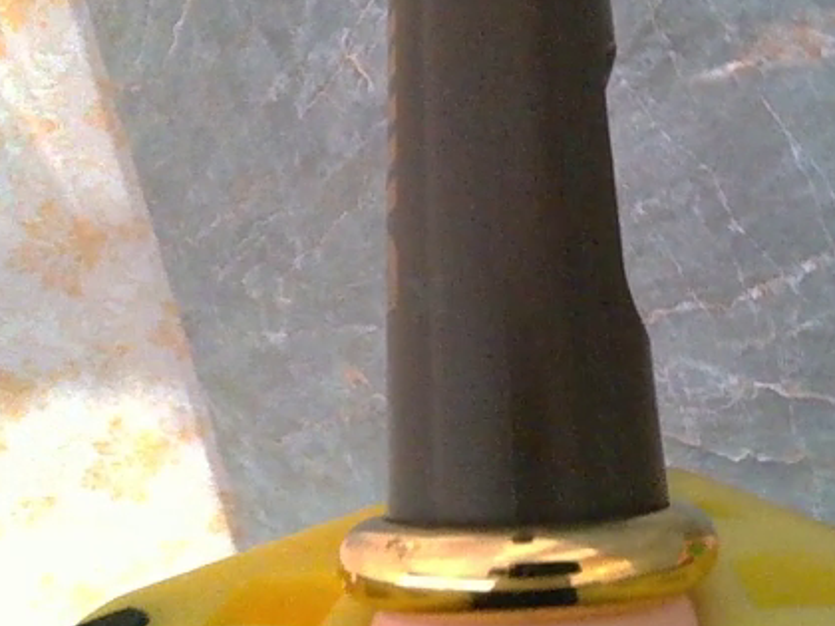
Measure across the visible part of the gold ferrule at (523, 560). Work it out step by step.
Physical span ≈ 2.9 cm
Edges: (343, 570), (716, 550)
Apparent span = √((716 - 343)² + (570 - 550)²) = 374 px
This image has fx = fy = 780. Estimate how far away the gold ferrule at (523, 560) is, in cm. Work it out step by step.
Depth = focal length × physical span / apparent span = 780 × 2.9 / 374 = 6.0 cm
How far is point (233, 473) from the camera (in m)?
0.47
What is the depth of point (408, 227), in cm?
6.8
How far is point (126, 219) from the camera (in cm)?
48.8
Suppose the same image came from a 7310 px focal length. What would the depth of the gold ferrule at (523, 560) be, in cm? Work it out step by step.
Depth = focal length × physical span / apparent span = 7310 × 2.9 / 374 = 56.7 cm
